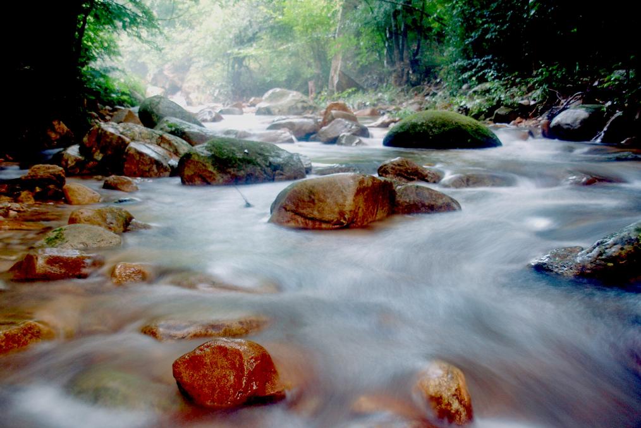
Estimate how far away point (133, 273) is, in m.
2.71
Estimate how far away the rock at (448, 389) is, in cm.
158.1
